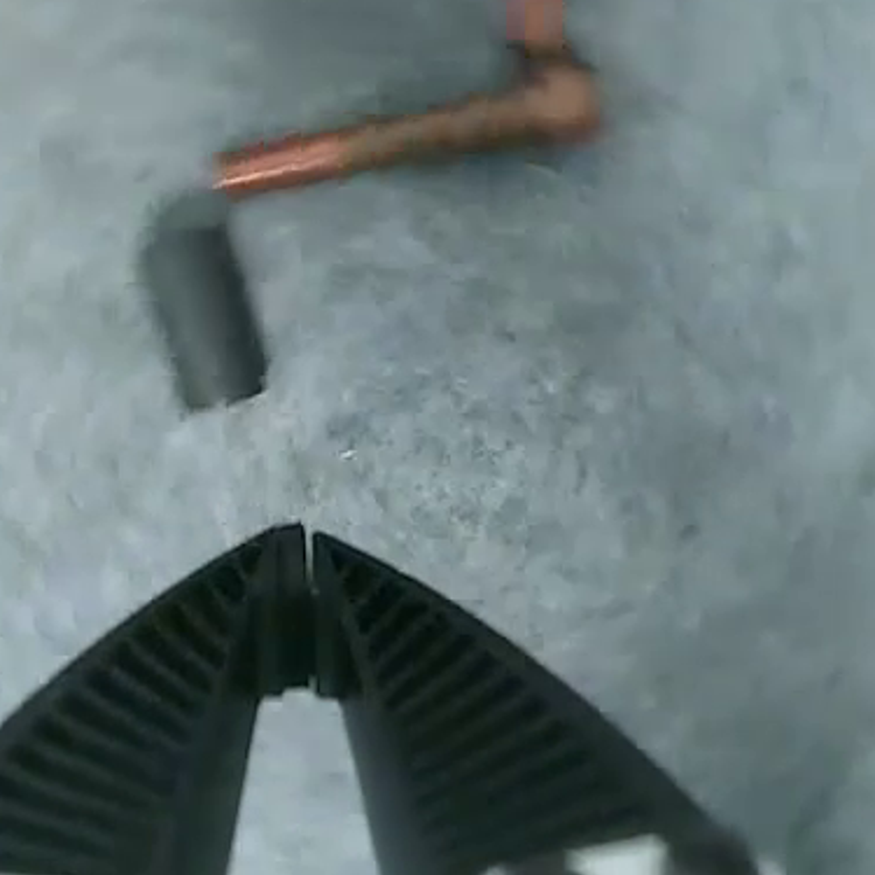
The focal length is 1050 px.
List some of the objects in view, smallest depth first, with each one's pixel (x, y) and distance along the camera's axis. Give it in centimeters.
1. copper pipe: [556, 99], 19.0 cm
2. black rubber cylinder: [194, 281], 20.1 cm

